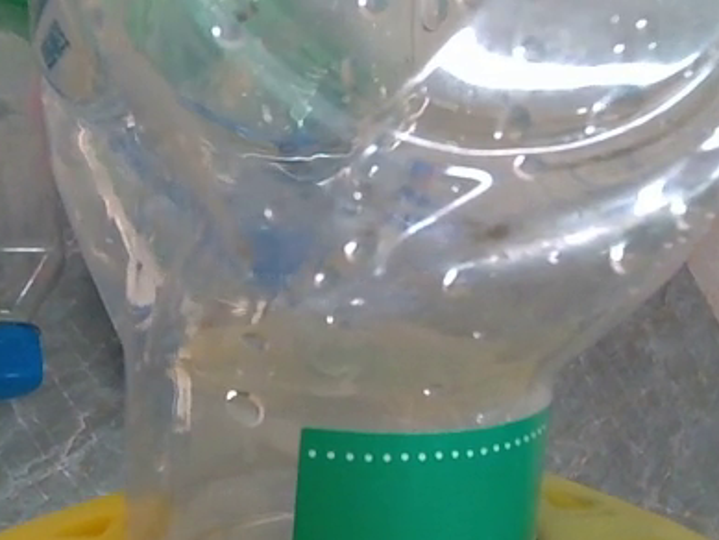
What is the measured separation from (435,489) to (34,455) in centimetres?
28.0

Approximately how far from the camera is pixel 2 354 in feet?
0.874

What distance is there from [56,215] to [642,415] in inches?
16.77

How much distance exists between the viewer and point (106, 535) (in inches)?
2.96

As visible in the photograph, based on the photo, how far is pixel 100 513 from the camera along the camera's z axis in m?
0.079

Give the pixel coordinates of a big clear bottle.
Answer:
(420, 152)

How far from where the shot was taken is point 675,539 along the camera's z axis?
74 millimetres

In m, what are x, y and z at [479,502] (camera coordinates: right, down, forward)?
(0.010, 0.019, 0.060)

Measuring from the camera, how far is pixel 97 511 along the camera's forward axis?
0.262 feet

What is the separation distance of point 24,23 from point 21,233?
169 mm

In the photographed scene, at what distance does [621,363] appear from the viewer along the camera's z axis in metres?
0.550

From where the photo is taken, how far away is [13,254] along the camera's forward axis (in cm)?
27.5

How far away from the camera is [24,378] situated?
270 mm

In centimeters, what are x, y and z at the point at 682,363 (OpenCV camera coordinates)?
(25.8, 7.4, 59.6)
